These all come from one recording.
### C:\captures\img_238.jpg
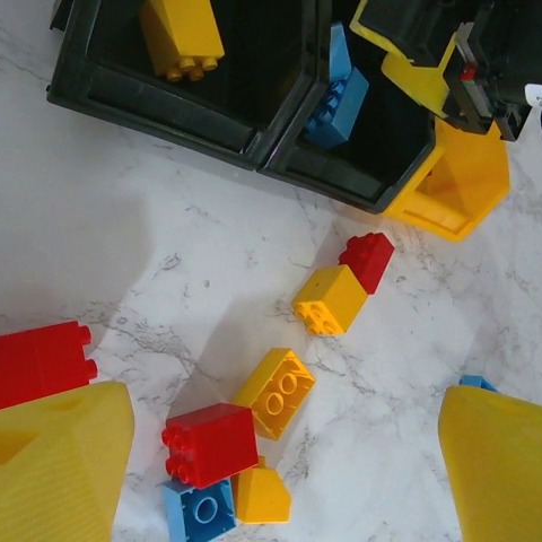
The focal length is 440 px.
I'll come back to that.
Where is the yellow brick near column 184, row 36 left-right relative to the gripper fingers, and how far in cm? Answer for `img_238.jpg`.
left by 5.9

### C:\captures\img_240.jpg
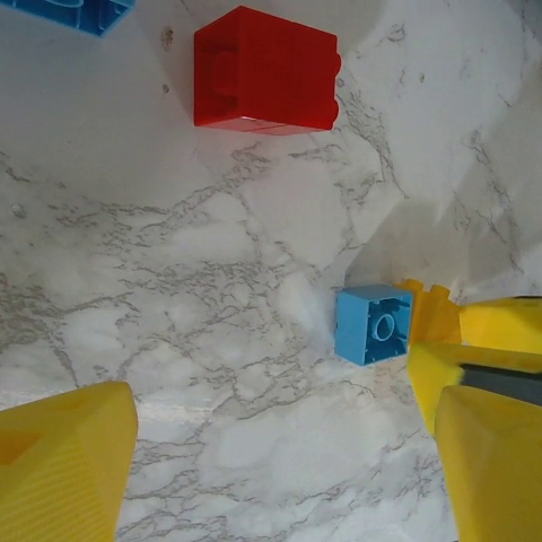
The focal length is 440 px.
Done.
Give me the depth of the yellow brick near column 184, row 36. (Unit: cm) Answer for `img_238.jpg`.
24.7

